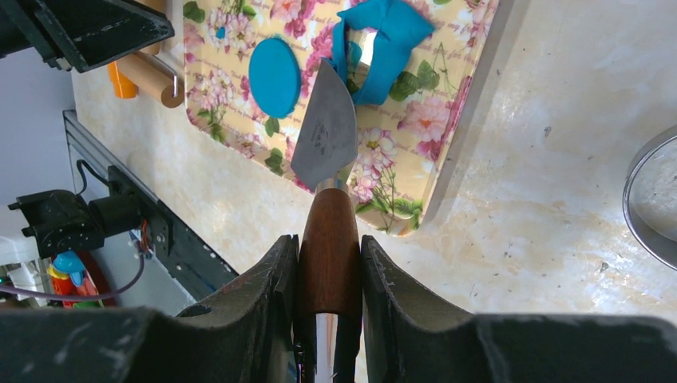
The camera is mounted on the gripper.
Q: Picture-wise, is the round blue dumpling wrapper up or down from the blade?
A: up
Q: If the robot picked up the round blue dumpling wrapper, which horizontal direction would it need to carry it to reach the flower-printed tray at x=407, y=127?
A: right
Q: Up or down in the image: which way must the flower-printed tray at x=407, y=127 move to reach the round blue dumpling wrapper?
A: up
